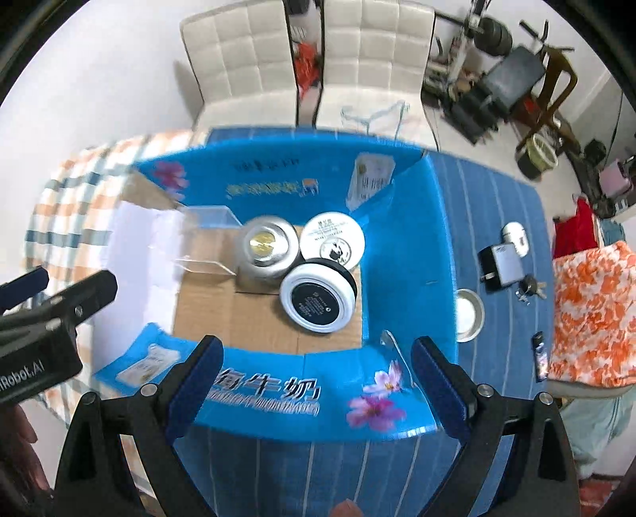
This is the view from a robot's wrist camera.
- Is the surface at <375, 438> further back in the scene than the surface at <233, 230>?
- No
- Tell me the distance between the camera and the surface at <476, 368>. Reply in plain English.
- Depth: 255 millimetres.
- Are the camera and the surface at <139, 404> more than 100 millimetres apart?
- No
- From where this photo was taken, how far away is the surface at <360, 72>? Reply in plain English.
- 689 millimetres from the camera.
